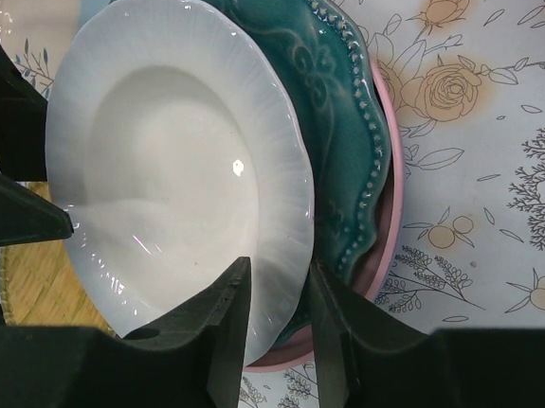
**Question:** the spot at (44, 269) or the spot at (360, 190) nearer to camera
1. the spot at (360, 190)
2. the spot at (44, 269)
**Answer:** 1.

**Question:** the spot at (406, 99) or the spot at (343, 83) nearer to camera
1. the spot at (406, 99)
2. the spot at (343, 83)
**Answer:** 2.

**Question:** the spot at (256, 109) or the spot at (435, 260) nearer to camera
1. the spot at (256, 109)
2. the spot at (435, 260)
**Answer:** 1.

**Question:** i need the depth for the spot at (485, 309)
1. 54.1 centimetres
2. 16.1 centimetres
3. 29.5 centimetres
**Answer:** 2.

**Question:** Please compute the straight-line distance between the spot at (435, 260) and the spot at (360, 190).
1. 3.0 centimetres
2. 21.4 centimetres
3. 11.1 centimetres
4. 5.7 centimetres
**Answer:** 4.

